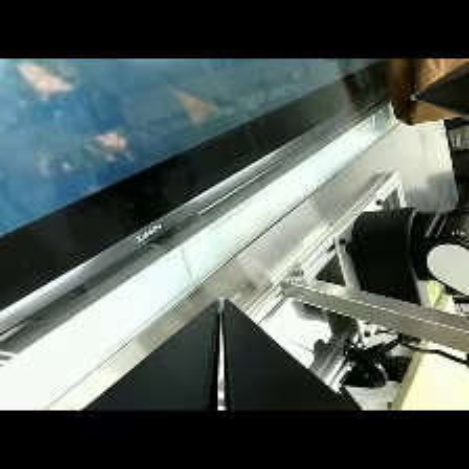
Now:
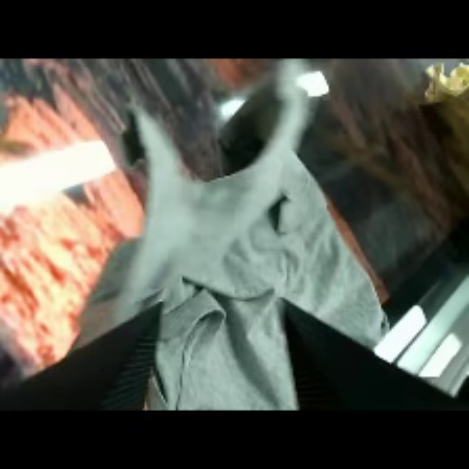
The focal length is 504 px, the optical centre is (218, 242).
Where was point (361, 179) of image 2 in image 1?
out of view
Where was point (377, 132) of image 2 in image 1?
out of view
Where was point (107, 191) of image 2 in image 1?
out of view
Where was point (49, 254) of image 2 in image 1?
out of view
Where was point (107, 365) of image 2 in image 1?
on the gripper
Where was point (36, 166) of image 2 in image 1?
out of view
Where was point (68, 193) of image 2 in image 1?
out of view
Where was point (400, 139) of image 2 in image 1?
out of view
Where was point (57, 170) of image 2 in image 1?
out of view
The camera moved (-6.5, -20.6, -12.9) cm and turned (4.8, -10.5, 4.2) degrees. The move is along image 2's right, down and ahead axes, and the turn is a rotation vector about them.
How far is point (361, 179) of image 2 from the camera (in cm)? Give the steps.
Same point in image 1: out of view, so can't triangulate
Depth ≈ 68.9 cm
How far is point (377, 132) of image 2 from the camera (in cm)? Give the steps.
Same point in image 1: out of view, so can't triangulate
Depth ≈ 73.3 cm
